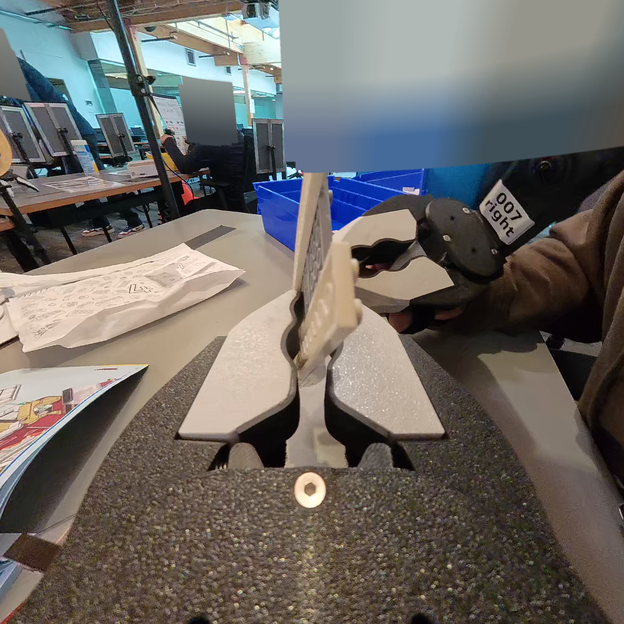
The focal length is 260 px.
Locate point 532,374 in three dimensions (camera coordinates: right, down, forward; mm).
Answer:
(222, 63, 264)

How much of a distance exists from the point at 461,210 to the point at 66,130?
9.250 feet

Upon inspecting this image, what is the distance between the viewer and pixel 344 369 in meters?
0.081

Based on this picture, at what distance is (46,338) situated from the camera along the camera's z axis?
0.267 metres

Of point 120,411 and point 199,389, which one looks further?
point 120,411

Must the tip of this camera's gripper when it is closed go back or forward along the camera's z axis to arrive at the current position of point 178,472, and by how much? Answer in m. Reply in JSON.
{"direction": "back", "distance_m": 0.088}

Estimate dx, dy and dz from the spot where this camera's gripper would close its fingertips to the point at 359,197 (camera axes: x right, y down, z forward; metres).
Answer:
(0.106, -0.245, 0.438)

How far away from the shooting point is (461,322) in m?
0.306

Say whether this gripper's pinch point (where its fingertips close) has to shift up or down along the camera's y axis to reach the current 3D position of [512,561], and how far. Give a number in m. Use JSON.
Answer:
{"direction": "down", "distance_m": 0.049}

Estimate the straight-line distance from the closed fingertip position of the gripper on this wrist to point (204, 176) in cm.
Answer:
255.6

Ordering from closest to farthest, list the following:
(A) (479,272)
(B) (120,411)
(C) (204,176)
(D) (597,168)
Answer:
1. (D) (597,168)
2. (A) (479,272)
3. (B) (120,411)
4. (C) (204,176)

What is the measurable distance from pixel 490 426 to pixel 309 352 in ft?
0.175

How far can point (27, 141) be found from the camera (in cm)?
174.1

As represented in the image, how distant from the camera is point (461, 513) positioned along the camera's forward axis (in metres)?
0.047

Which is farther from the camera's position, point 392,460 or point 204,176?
point 204,176

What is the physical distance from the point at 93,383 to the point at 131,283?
22.2 cm

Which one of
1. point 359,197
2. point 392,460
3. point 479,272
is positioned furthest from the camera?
point 359,197

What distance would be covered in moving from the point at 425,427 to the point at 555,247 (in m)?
0.336

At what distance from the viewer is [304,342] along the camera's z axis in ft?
0.320

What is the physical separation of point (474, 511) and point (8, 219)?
72.34 inches

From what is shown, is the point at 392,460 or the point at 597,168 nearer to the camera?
the point at 392,460

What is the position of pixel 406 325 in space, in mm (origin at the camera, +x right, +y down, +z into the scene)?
(76, 11, 213)

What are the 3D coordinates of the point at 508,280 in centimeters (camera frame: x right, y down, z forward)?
(20.4, -3.3, 27.2)

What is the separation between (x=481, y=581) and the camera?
39 millimetres

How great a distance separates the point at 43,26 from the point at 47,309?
8.549m

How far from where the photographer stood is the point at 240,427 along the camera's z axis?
6.5 centimetres

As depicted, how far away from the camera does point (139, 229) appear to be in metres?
3.164
